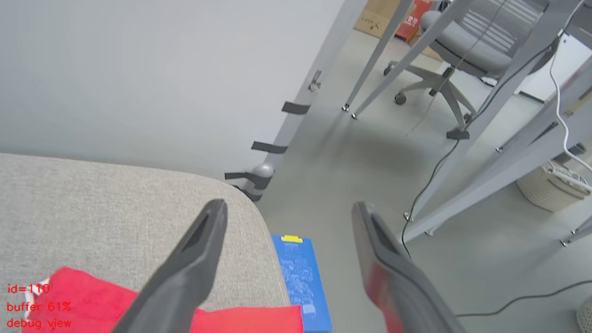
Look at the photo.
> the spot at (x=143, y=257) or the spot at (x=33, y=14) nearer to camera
the spot at (x=143, y=257)
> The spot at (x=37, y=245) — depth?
25 cm
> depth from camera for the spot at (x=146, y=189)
35 cm
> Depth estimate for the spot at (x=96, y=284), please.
23 cm
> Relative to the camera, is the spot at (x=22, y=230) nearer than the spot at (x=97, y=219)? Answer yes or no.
yes
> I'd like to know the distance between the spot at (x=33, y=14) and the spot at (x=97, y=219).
25 cm
